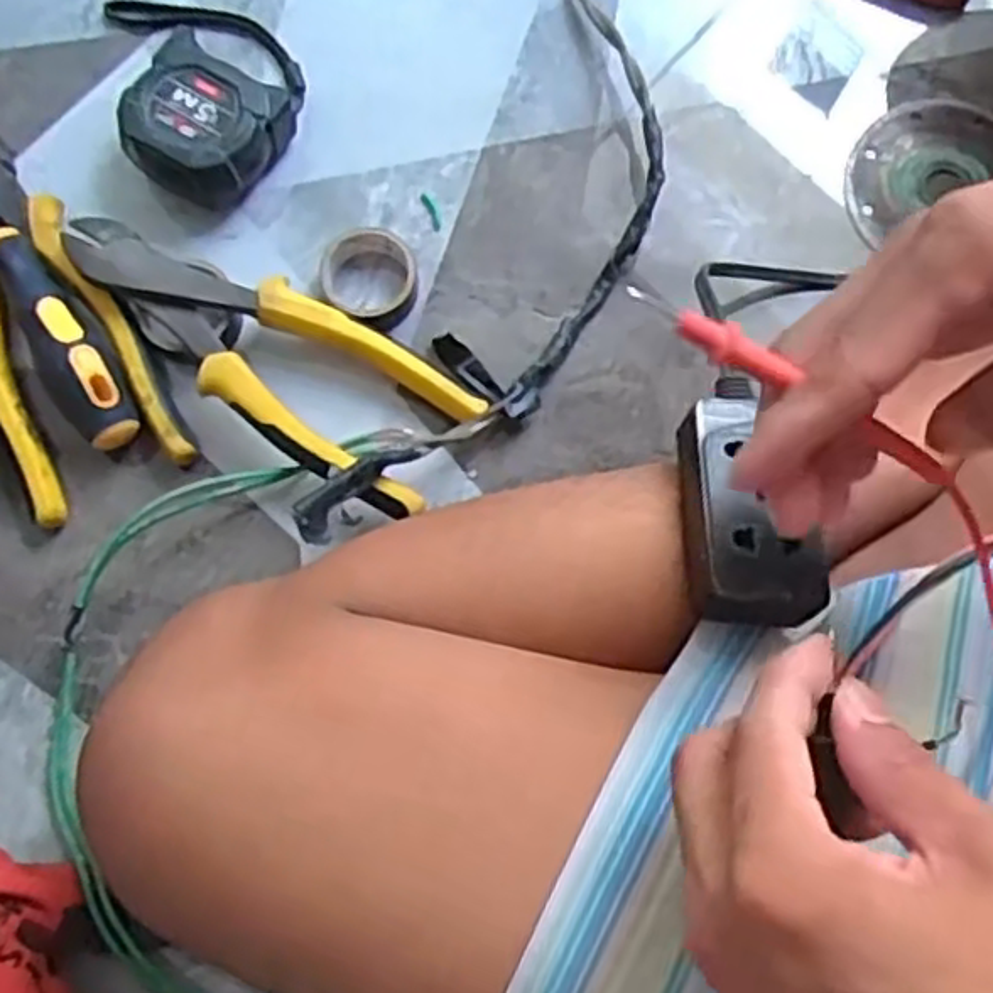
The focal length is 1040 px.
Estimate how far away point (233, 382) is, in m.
0.447
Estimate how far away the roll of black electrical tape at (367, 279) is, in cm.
47.7
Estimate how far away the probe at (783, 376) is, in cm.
27.8
